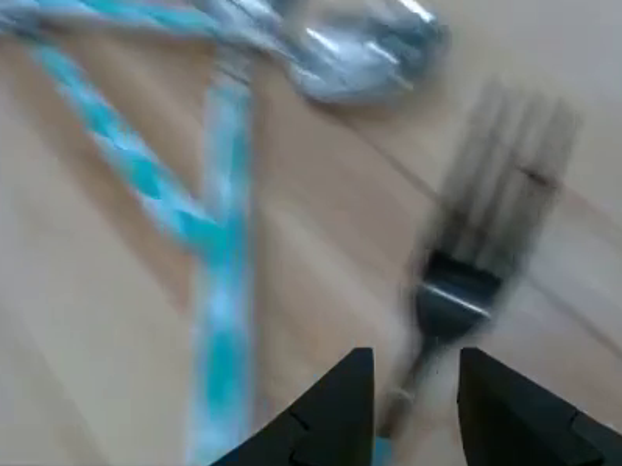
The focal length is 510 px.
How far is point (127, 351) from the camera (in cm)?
15.1
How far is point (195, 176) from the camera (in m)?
0.165
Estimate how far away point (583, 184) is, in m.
0.142
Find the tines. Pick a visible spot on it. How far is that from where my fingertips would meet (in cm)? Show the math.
Where the fingertips would meet: pixel (420, 367), depth ≈ 10.9 cm
Tines: pixel (512, 148), depth ≈ 14.9 cm
Forward = object depth - fingertip depth = 14.9 - 10.9 = 4.0 cm
Right of the fingertips ≈ 3.1 cm
Down from the fingertips ≈ -5.8 cm
Distance = sqrt(forward^2 + right^2 + down^2) = sqrt(4.0^2 + 3.1^2 + (-5.8)^2) = 7.7 cm
